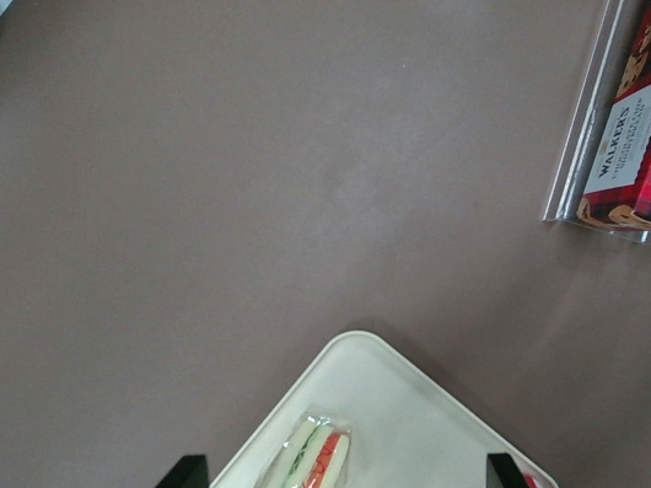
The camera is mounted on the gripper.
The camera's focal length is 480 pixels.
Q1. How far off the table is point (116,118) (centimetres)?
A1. 0.0 cm

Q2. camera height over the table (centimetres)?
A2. 40.7 cm

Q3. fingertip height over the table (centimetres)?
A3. 25.8 cm

